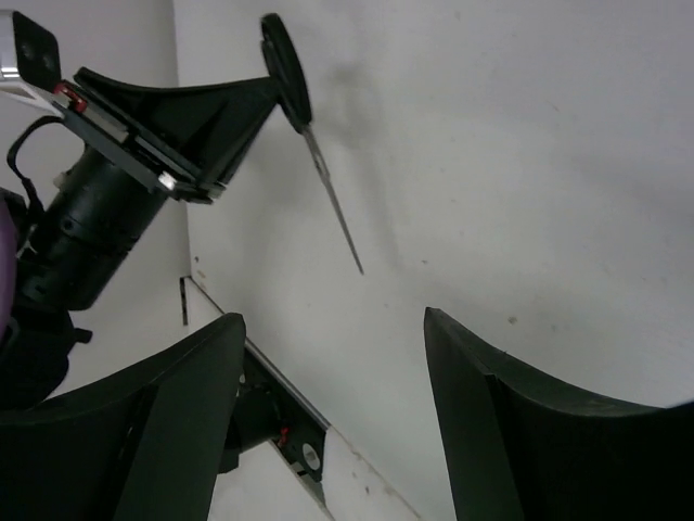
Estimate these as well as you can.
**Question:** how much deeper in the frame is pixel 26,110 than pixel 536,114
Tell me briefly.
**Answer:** 30.3 cm farther.

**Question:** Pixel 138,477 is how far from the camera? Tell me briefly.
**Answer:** I'd estimate 7.5 cm.

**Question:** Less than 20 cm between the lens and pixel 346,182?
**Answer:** No.

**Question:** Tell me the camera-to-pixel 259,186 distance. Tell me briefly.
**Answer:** About 44.9 cm from the camera.

